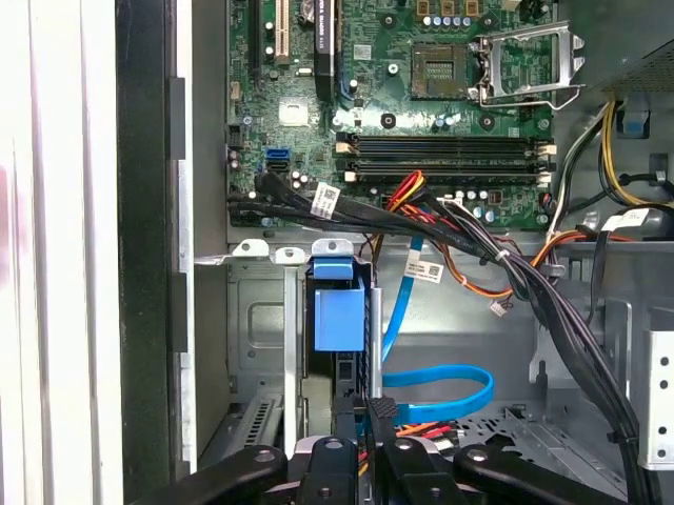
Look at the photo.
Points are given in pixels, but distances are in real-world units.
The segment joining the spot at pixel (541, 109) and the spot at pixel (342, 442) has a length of 11.7 in.
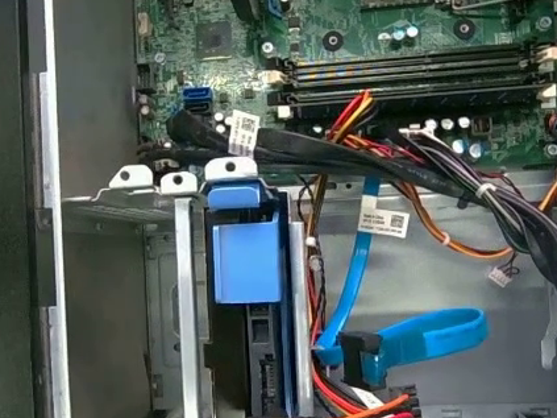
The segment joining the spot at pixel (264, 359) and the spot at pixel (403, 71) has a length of 7.8 in.
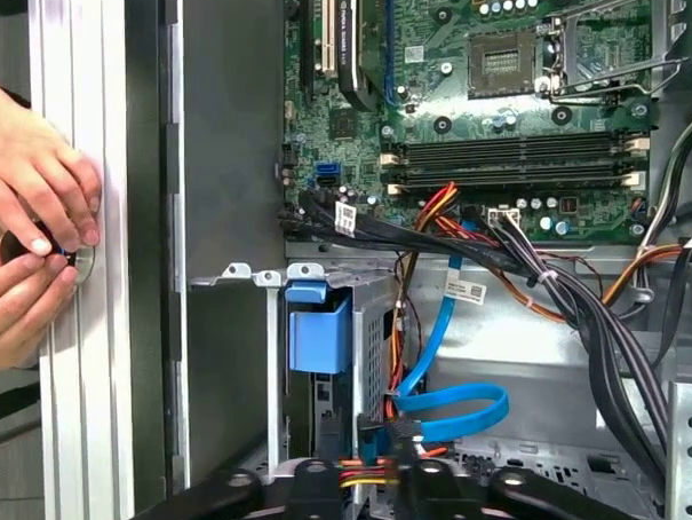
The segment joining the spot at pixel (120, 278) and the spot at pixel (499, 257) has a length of 13.7 in.
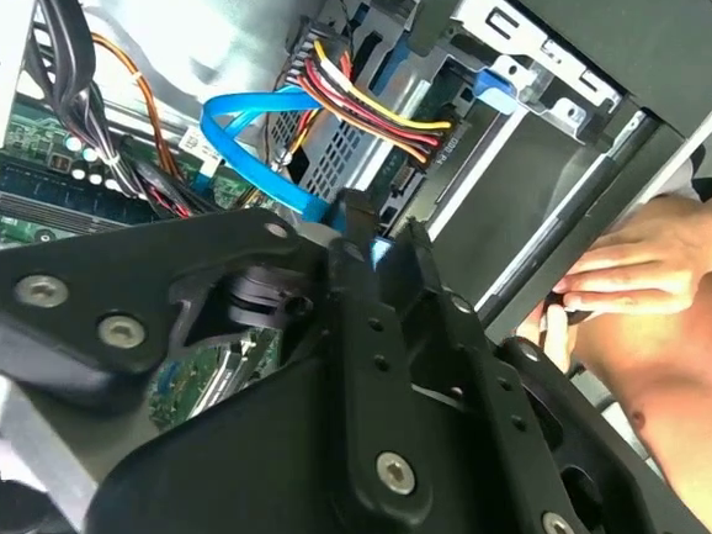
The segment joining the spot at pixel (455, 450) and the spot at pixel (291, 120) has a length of 8.4 in.
